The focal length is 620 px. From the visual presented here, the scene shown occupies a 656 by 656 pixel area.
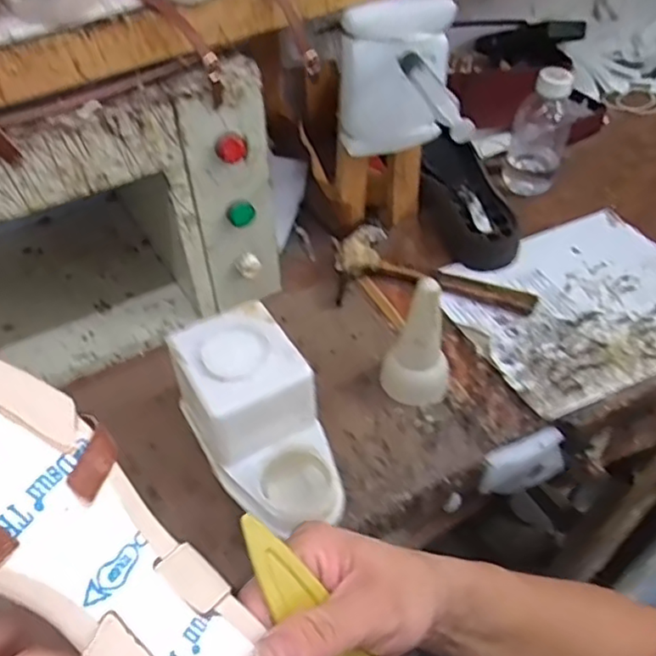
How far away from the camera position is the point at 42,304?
0.737 meters

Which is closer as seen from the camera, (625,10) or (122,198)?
(122,198)

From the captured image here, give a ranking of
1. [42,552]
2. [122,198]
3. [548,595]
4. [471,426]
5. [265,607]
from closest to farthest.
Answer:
[42,552] → [265,607] → [548,595] → [471,426] → [122,198]

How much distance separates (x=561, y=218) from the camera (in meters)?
0.876

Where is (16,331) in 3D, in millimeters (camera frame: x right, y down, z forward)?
(-368, 4, 710)

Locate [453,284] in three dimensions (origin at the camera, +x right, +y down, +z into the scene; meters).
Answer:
(0.146, -0.050, 0.734)

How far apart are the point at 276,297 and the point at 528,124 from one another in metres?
0.414

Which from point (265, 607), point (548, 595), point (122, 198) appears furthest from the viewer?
point (122, 198)

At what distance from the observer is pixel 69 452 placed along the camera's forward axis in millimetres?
240

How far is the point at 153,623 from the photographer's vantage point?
23.6cm

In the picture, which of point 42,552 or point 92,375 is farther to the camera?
point 92,375

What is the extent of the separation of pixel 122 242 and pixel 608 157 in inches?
27.42

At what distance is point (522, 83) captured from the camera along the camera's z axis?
81.8cm

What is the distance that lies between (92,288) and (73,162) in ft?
0.863

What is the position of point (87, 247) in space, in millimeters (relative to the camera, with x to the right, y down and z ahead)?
(-319, -107, 808)

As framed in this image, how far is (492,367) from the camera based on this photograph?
676 mm

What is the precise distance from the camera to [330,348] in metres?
0.695

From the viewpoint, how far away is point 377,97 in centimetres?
64.9

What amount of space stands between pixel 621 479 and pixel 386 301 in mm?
463

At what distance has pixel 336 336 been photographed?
0.703 meters

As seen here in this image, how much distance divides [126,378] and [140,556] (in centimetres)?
45.4

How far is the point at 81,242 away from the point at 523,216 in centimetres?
60.5
